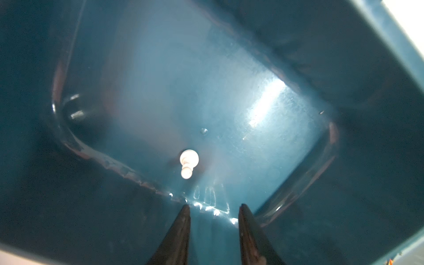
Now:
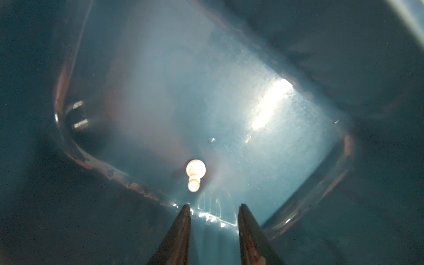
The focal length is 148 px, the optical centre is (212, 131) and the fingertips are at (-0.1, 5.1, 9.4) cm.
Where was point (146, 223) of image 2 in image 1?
[141, 211]
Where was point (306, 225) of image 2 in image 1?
[294, 212]
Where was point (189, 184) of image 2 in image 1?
[182, 172]
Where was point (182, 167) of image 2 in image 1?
[176, 157]
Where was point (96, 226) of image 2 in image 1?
[94, 212]
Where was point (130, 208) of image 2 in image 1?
[126, 196]
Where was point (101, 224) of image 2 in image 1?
[98, 210]
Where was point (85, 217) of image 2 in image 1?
[82, 203]
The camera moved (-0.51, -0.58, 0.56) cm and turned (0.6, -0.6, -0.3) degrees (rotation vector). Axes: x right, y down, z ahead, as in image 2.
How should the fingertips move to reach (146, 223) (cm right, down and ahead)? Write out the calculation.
In image 1: (141, 211)
Lens distortion: small
Without the rotation = (141, 211) rotated by (-0.6, 0.6, 0.3) degrees = (142, 212)
Shift in y = 212 - 223 = -11 px
Pixels from centre = 212 - 131 = 81 px
Depth = (focal length · move down - pixels from centre · move ahead) / shift = (148 · (-0.58) - 81 · 0.56) / (-11) = (-85.84 - 45.36) / (-11) = -131.2 / (-11) = 11.9 cm
Right of the camera ≈ -5.4 cm
Down from the camera ≈ 6.9 cm
From the fingertips = (right, down, depth) - fingertips = (-5.4, 6.9, 11.9) - (-0.1, 5.1, 9.4) = (-5.3, 1.8, 2.5) cm
Is that point where the fingertips would close? no
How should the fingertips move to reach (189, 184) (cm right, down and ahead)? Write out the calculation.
In image 1: (182, 172)
Lens distortion: small
Without the rotation = (182, 172) rotated by (-0.6, 0.6, 0.3) degrees = (183, 173)
Shift in y = 173 - 184 = -11 px
Pixels from centre = 173 - 131 = 42 px
Depth = (focal length · move down - pixels from centre · move ahead) / shift = (148 · (-0.58) - 42 · 0.56) / (-11) = (-85.84 - 23.52) / (-11) = -109.36 / (-11) = 9.9 cm
Right of the camera ≈ -1.6 cm
Down from the camera ≈ 3.3 cm
From the fingertips = (right, down, depth) - fingertips = (-1.6, 3.3, 9.9) - (-0.1, 5.1, 9.4) = (-1.5, -1.8, 0.5) cm
Is that point where the fingertips would close? maybe
